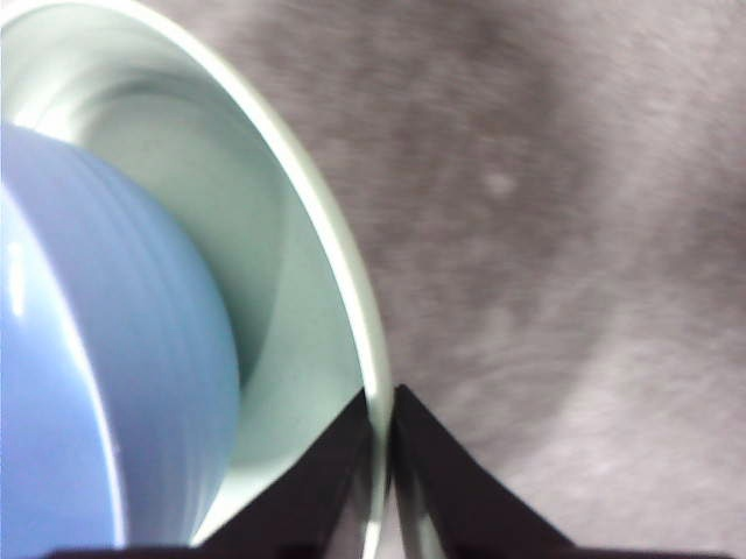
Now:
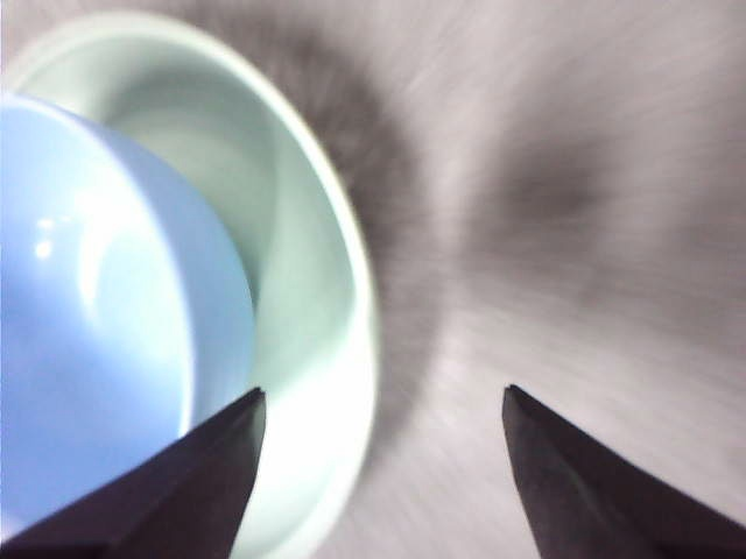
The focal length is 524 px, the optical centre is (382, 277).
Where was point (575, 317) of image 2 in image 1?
out of view
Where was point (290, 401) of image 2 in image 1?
hidden
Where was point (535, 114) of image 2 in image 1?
out of view
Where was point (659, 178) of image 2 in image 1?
out of view
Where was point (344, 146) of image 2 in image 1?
[509, 147]
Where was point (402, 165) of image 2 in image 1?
[574, 173]
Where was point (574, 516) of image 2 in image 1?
on the gripper
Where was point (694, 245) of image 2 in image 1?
out of view
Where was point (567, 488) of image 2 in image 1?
on the gripper
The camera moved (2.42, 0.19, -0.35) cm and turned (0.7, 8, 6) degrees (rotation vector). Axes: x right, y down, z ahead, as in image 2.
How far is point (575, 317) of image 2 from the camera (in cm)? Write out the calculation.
Match in image 1: out of view, so can't triangulate
Depth ≈ 14.8 cm
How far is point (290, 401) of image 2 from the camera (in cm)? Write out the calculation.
Match in image 1: hidden, so can't triangulate
Depth ≈ 18.1 cm
